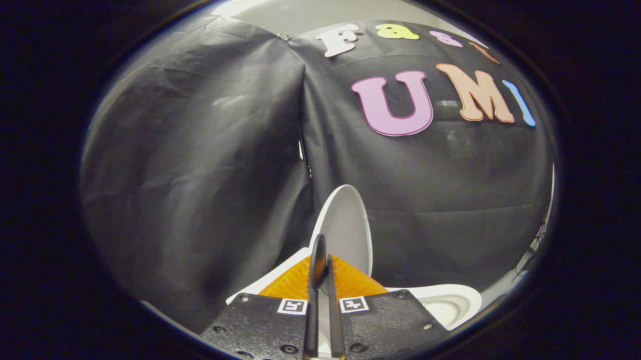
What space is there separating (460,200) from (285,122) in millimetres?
706

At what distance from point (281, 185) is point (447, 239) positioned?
25.77 inches

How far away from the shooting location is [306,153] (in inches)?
22.15

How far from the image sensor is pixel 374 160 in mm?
580

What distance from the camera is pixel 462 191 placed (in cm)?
42.8

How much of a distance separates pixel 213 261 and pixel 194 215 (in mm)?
124

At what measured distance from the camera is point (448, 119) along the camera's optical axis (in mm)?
422

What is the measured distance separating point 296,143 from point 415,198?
483 millimetres

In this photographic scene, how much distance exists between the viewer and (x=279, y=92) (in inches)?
19.06

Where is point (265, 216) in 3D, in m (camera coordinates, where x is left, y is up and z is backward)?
(0.150, -0.095, -0.381)

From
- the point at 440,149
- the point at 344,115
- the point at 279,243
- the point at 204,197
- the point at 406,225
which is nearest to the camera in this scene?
the point at 204,197

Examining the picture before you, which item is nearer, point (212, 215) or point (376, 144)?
point (212, 215)

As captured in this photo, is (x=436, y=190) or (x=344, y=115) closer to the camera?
(x=436, y=190)

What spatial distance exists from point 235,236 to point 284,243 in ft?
0.469

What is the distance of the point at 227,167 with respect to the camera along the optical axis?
30.9 centimetres

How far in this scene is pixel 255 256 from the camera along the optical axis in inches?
12.65

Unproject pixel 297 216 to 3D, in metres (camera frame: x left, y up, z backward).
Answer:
(0.082, -0.114, -0.469)

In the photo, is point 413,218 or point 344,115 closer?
point 413,218

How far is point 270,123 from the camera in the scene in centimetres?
43.7

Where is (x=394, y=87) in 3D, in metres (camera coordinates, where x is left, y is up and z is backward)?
(-0.285, 0.453, -0.497)

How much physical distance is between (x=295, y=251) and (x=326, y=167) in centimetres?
33.6

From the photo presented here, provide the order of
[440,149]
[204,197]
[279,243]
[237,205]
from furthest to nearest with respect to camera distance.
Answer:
[440,149] > [279,243] > [237,205] > [204,197]

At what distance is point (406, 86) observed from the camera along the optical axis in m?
0.472
